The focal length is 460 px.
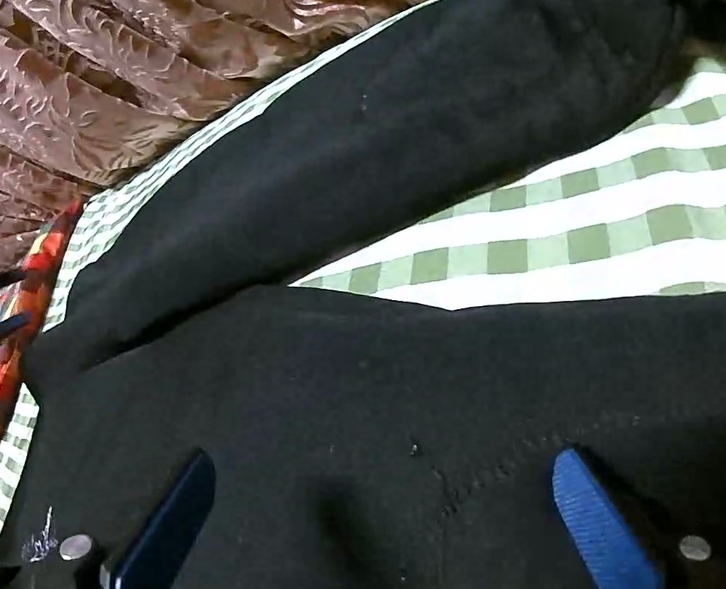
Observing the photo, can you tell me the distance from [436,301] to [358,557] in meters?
0.09

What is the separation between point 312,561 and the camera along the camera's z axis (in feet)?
0.39

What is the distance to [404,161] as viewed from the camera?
17.8 cm

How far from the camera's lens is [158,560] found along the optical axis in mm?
75

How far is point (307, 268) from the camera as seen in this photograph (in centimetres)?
20.7

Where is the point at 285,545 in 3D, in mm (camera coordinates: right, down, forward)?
(-24, 76, 125)

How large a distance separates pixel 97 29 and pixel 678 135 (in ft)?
1.53

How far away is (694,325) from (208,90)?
0.47 meters

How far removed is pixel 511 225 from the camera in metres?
0.16

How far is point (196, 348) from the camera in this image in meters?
0.21

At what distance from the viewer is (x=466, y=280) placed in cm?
15.6

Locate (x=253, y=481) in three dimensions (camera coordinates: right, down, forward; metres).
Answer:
(-0.038, 0.064, 0.147)

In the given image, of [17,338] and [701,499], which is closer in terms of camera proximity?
[701,499]

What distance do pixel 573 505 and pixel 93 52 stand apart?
1.737 feet

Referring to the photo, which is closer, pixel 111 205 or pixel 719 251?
pixel 719 251

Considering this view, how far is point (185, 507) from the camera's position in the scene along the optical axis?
0.09 metres

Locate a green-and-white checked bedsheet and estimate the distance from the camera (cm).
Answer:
(720, 186), 11.6 cm

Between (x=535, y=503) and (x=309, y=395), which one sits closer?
(x=535, y=503)
